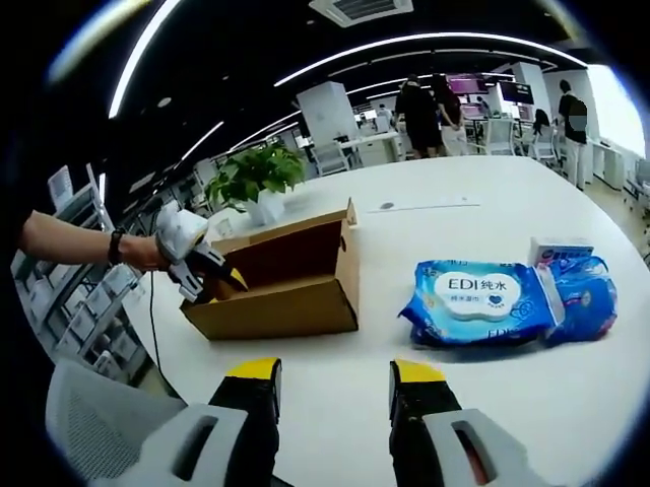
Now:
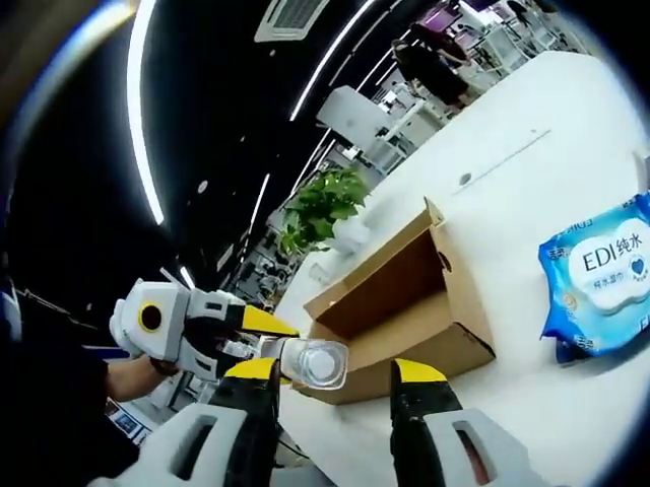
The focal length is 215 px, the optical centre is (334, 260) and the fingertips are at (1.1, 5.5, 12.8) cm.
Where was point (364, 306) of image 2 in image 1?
[259, 260]
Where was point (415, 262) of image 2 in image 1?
[318, 240]
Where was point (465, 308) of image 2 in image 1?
[346, 280]
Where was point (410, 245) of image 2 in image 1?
[321, 226]
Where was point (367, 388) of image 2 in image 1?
[243, 322]
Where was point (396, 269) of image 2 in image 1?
[300, 240]
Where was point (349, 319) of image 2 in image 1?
[243, 268]
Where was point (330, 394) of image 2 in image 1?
[208, 321]
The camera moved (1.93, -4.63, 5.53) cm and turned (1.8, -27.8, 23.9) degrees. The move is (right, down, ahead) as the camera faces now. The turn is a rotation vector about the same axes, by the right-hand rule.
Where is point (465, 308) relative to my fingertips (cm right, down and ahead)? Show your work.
Same point in image 1: (346, 280)
Lens distortion: too large to triangulate
Depth ≈ 15.8 cm
Right of the camera ≈ 11.3 cm
Down from the camera ≈ 4.2 cm
Offset = (right, down, depth) − fingertips = (11.3, 4.2, 15.8) − (1.1, 5.5, 12.8) = (10.2, -1.3, 3.0) cm
Would the fingertips close on that exact spot? no
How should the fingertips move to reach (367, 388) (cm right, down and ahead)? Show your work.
Same point in image 1: (243, 322)
Lens distortion: too large to triangulate
Depth ≈ 23.3 cm
Right of the camera ≈ 4.0 cm
Down from the camera ≈ 15.9 cm
Offset = (right, down, depth) − fingertips = (4.0, 15.9, 23.3) − (1.1, 5.5, 12.8) = (2.9, 10.4, 10.5) cm
Would the fingertips close on that exact spot? no
